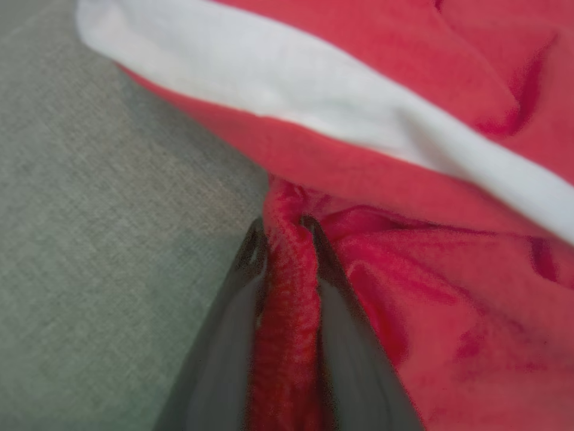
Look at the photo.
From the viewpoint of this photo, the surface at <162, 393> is 9.3 cm away.
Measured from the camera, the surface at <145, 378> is 9.1 cm away.
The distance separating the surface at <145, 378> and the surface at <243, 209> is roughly 6.0 cm.
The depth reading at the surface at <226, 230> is 9.7 cm.
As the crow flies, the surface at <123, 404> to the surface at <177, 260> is 4.7 cm.
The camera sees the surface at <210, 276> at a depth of 9.6 cm.
